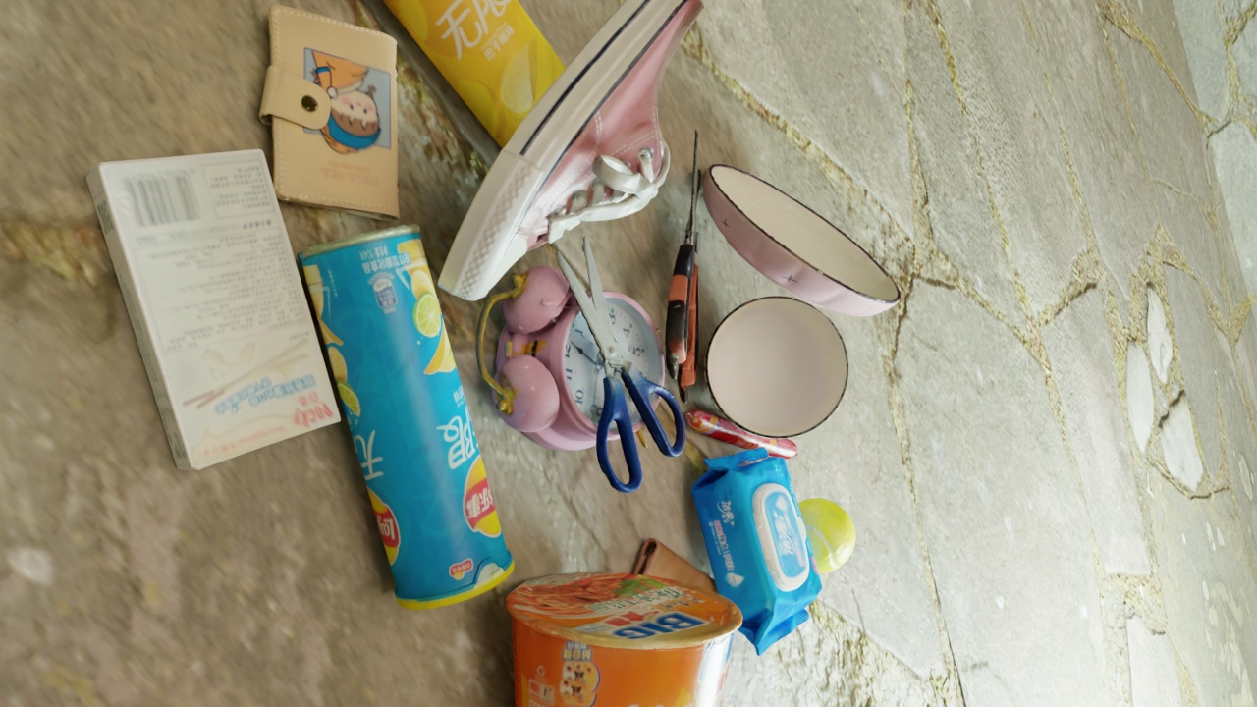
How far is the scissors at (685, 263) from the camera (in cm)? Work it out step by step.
Edge pixels: (694, 132), (690, 386)
Real size across the line of sight ≈ 19.8 cm
Size in the image = √((694 - 690)² + (386 - 132)²) = 254 px
Focal length ≈ 900 px
Depth = focal length × real size / size in the image = 900 × 19.8 / 254 = 70.2 cm
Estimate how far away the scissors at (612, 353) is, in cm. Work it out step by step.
Edge pixels: (585, 238), (637, 489)
Real size across the line of sight ≈ 16.9 cm
Size in the image = √((637 - 585)² + (489 - 238)²) = 256 px
Depth = focal length × real size / size in the image = 900 × 16.9 / 256 = 59.4 cm
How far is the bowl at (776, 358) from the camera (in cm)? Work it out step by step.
Edge pixels: (705, 366), (849, 366)
Real size across the line of sight ≈ 12.0 cm
Size in the image = 849 - 705 = 144 px
Depth = focal length × real size / size in the image = 900 × 12.0 / 144 = 75.0 cm
